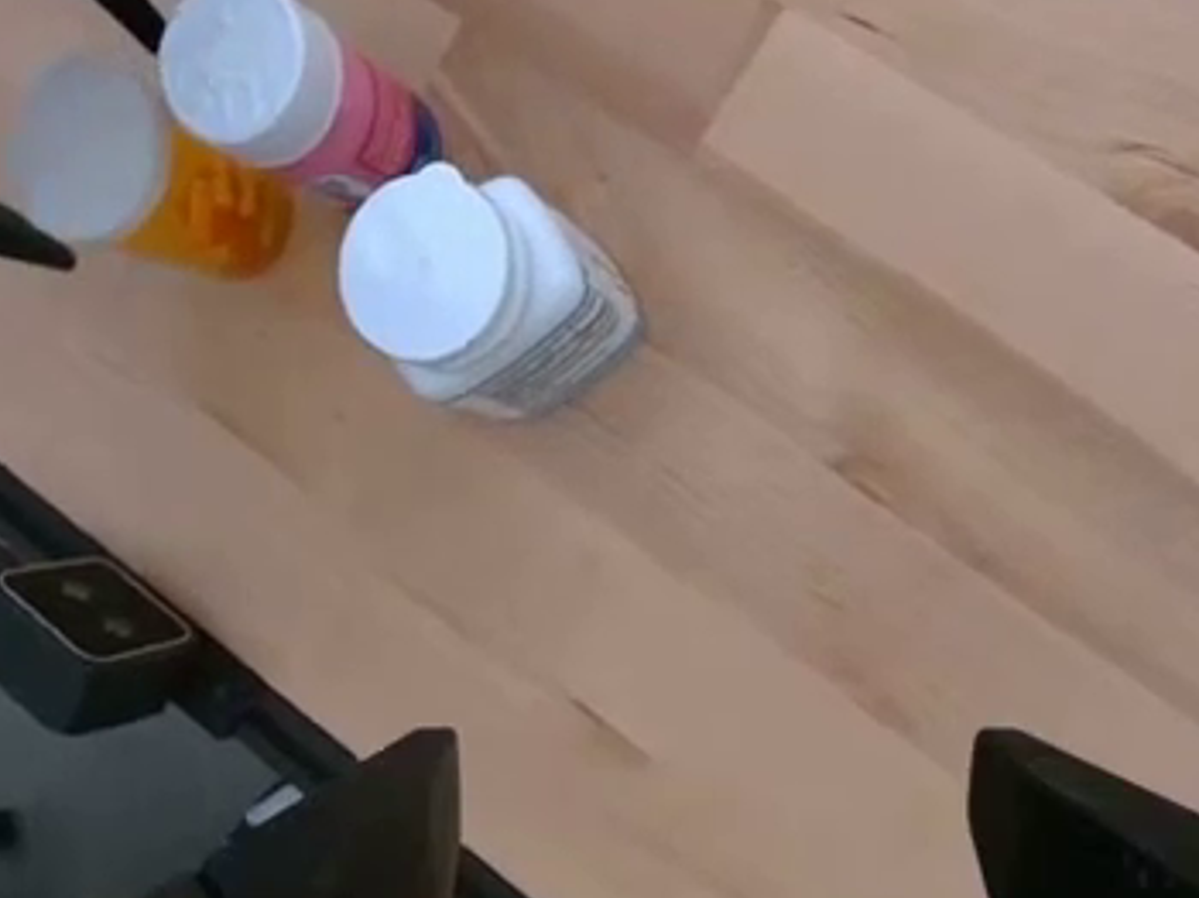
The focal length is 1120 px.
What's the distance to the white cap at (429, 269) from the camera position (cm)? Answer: About 23.1 centimetres
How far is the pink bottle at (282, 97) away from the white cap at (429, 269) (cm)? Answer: About 5.8 centimetres
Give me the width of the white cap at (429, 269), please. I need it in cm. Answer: About 3.9 centimetres
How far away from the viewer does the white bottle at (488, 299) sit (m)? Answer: About 0.229 metres
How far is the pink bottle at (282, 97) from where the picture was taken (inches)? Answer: About 9.7 inches
